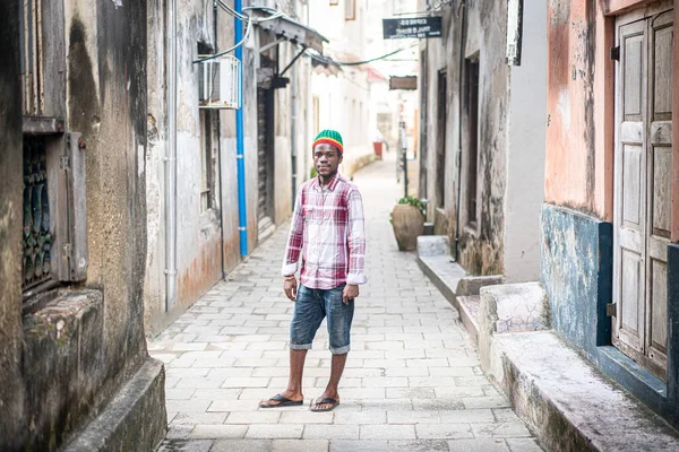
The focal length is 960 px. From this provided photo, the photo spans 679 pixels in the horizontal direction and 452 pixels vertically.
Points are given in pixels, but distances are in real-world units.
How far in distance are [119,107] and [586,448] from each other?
9.15ft

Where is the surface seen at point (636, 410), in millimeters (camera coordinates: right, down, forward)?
(1472, 917, 4738)

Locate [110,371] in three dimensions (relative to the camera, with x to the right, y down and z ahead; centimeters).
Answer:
(-113, 71, 470)

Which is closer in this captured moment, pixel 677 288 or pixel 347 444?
pixel 677 288

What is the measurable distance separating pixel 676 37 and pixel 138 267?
9.80 feet

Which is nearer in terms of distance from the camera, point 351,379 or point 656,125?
point 656,125

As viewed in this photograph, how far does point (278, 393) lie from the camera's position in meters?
6.42

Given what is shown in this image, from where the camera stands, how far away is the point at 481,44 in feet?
34.1

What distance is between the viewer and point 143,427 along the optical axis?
4.94 metres

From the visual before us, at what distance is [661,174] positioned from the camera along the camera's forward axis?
480 centimetres

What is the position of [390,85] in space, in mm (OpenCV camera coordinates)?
(1000, -2736, 18562)

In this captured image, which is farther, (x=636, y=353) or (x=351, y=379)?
(x=351, y=379)

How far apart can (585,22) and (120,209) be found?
307cm

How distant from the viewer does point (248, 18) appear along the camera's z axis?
1048 cm

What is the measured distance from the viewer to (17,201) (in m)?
3.45

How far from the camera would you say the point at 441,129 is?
14461 millimetres

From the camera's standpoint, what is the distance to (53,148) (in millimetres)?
4199

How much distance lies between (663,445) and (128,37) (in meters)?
3.29

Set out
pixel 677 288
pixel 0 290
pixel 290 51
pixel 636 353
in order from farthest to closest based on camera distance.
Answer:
pixel 290 51, pixel 636 353, pixel 677 288, pixel 0 290

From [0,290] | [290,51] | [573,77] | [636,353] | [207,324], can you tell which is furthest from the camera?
[290,51]

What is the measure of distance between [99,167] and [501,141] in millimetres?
5442

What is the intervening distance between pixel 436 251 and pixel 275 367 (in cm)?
593

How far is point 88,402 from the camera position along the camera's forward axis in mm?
4305
